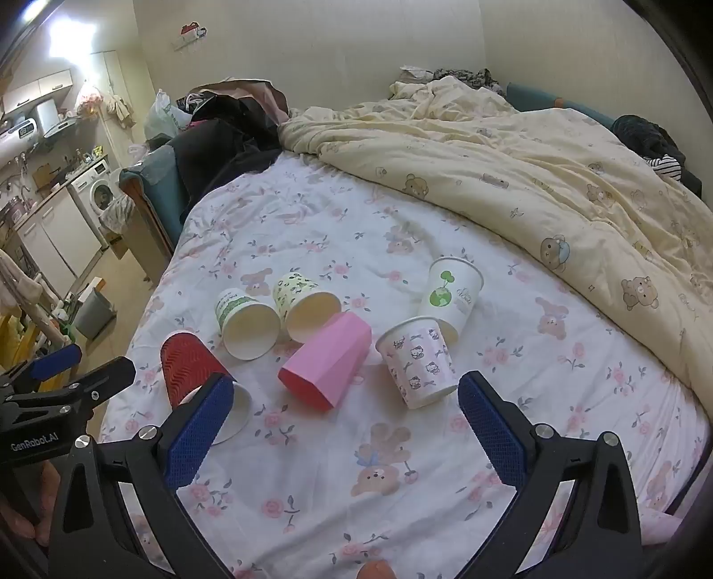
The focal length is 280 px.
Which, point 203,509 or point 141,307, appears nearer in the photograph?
point 203,509

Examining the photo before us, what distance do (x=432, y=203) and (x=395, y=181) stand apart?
92 millimetres

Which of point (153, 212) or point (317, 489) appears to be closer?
point (317, 489)

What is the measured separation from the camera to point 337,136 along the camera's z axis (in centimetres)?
66.4

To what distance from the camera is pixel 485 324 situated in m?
0.30

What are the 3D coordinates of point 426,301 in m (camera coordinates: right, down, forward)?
(0.088, 0.005, 0.288)

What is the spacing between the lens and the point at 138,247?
78.1 centimetres

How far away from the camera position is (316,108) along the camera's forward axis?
38.63 inches

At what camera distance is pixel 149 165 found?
0.45 m

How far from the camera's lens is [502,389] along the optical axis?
9.50 inches

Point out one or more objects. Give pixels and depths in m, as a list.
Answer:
- red cup (190, 370): 0.228 m
- kitten-print cup (418, 364): 0.228 m
- pink cup (328, 364): 0.244 m

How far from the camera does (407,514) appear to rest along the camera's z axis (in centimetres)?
17.3

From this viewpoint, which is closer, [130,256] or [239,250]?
[239,250]

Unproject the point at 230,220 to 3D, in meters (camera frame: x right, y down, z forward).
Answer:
(-0.257, -0.170, 0.559)

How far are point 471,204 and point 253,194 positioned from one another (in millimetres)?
499

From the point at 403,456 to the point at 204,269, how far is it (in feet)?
1.40

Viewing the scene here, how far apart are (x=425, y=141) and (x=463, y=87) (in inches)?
31.31

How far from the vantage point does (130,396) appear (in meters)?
0.27
